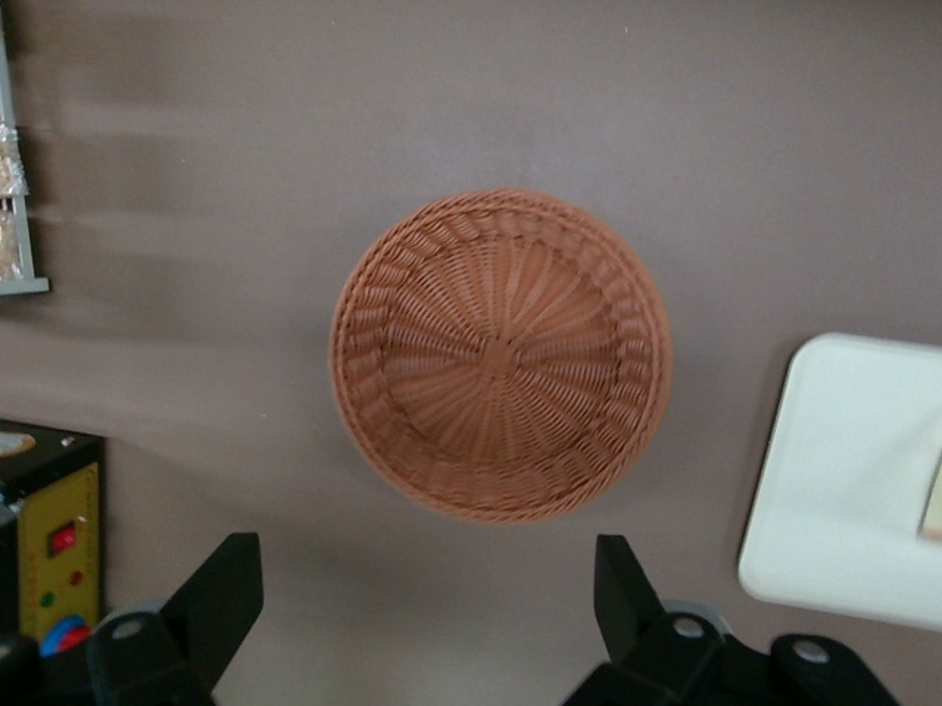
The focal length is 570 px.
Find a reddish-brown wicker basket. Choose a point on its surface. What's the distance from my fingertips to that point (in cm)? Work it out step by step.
Where the fingertips would meet: at (432, 543), depth ≈ 16.3 cm
Reddish-brown wicker basket: at (502, 337), depth ≈ 53.4 cm
Forward = object depth − fingertip depth = 53.4 − 16.3 = 37.1 cm
Right of the fingertips ≈ 3.8 cm
Down from the fingertips ≈ -7.4 cm
Total distance = √(forward² + right² + down²) = √(37.1² + 3.8² + (-7.4)²) = 38.0 cm
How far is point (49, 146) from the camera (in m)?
0.54
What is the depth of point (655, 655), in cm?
9.6
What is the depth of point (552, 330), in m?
0.53
